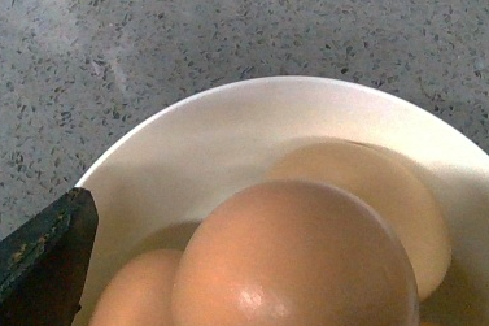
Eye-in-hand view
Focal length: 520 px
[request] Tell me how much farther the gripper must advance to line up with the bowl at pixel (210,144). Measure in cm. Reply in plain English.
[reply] The bowl at pixel (210,144) lies ahead of the gripper tips, along the gripper axis, by 3.7 cm.
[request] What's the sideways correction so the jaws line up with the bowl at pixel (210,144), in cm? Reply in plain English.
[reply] The sideways correction needed to align the end effector with the bowl at pixel (210,144) is 2.0 cm left.
